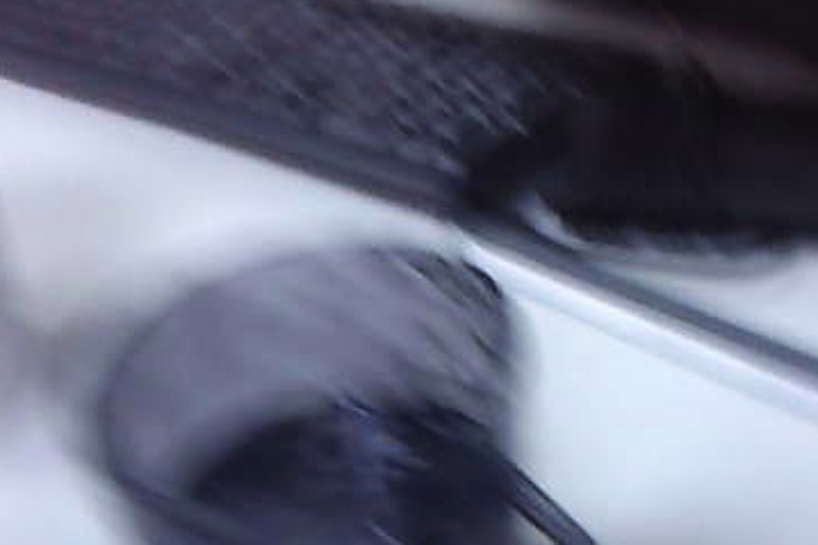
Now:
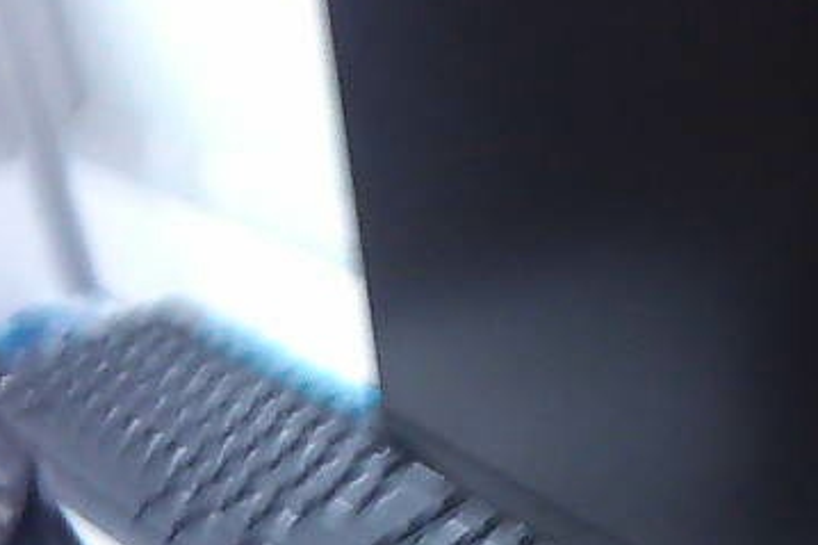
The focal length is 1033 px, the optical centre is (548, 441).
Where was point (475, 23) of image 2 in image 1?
out of view
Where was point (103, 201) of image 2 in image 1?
out of view
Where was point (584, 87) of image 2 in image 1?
out of view
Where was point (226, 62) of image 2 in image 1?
out of view
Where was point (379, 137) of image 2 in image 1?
out of view
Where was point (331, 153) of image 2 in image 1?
out of view
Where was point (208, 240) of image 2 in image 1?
out of view
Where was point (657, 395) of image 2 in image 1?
out of view
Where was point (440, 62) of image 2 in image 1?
out of view
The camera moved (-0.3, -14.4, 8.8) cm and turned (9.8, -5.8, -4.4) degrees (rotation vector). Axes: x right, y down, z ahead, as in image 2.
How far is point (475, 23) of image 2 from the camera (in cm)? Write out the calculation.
Same point in image 1: out of view, so can't triangulate
Estimated depth ≈ 24.2 cm
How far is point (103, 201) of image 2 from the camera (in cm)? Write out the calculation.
Same point in image 1: out of view, so can't triangulate
Estimated depth ≈ 67.0 cm
